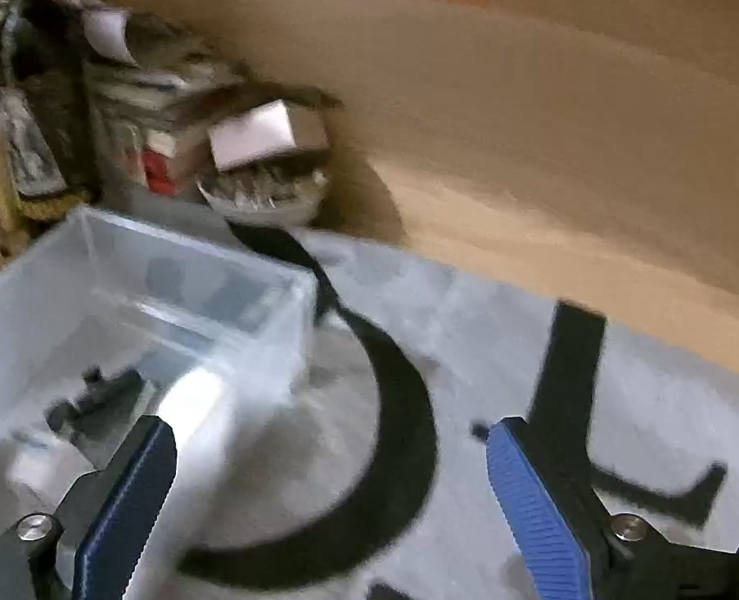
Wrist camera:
Between point column 731, row 191 and point column 217, row 456, the more distant from the lens is point column 731, row 191.
The vector from point column 426, row 3 to point column 673, row 283 has a length of 300 mm.
The camera is separated from point column 637, row 251 by 376 mm.
The extra depth of point column 409, row 178 over point column 426, row 3 is 90 mm.
The photo places point column 673, row 283 at a depth of 376 mm.
The depth of point column 619, row 331 is 346 mm.
Going straight from point column 619, row 331 to point column 409, row 178 covers 213 mm.
